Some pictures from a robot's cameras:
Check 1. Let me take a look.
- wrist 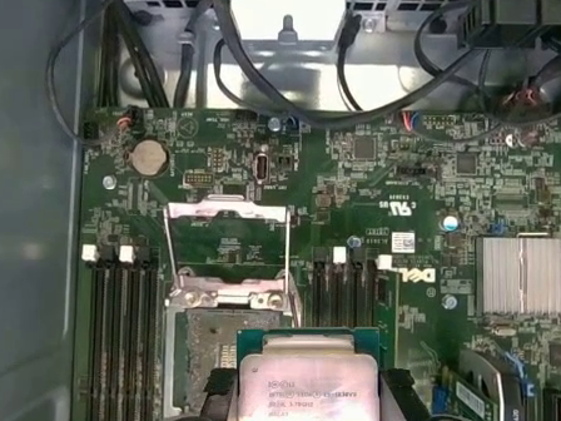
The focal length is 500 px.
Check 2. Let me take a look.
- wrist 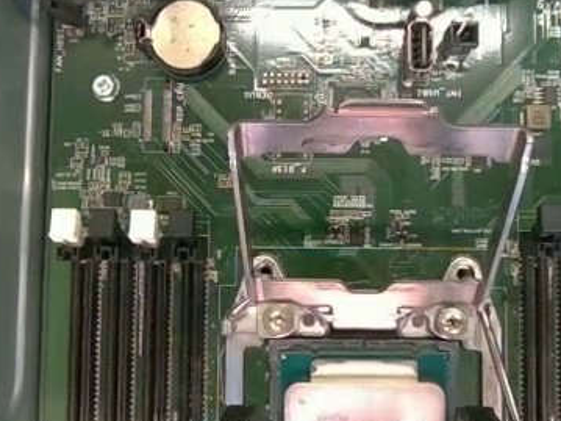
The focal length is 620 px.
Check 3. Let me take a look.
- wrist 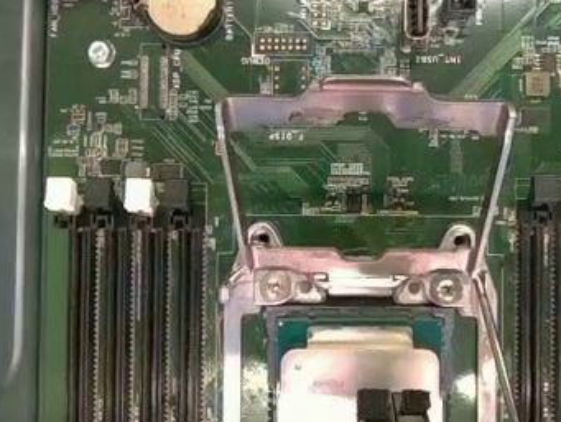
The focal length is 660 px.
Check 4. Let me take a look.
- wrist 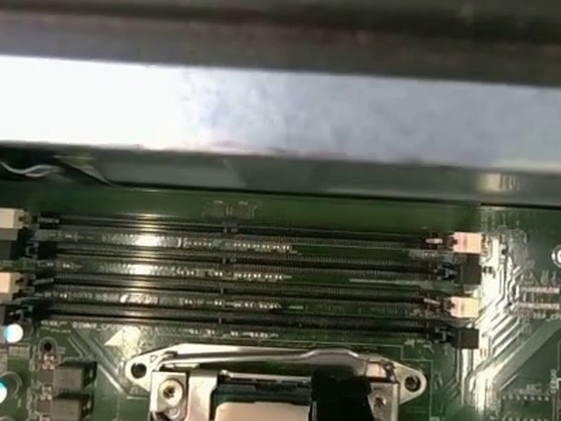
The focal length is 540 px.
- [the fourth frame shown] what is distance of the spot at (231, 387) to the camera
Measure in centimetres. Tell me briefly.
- Depth: 18.3 cm.
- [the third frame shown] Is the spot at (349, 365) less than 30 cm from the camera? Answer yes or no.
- yes
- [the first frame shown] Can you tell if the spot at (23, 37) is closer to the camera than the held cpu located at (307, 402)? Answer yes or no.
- no
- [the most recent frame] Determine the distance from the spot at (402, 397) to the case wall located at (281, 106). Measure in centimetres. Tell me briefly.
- Best guess: 16.6 cm.
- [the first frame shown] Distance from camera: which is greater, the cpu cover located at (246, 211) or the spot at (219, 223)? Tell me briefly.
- The spot at (219, 223), by depth.
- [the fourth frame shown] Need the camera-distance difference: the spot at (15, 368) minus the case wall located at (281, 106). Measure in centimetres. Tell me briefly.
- 14.8 cm.
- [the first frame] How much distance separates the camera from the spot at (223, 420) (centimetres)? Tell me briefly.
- Approximately 12.0 cm.
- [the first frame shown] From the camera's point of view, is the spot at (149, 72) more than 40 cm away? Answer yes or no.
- no
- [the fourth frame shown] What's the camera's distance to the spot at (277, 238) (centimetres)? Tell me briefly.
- Looks like 18.7 cm.
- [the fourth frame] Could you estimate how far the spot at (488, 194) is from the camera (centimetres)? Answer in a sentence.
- It's roughly 18.3 cm from the lens.
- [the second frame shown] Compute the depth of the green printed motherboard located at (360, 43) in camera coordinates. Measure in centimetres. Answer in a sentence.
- The green printed motherboard located at (360, 43) sits about 17.5 cm away.
